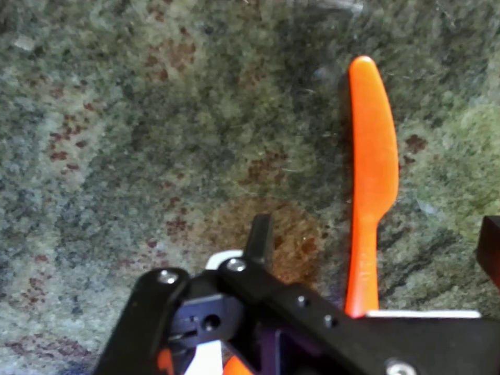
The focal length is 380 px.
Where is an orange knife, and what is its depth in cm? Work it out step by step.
Pixel: (373, 140)
Opposite edges: (353, 186), (398, 187)
Size in the image = sqrt((398 - 353)**2 + (187 - 186)**2) = 45 px
True size ~ 2.3 cm
Distance = focal length * true size / size in the image = 380 * 2.3 / 45 = 19.4 cm
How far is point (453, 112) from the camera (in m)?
0.184
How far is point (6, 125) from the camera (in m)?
0.162
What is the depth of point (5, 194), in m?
0.172
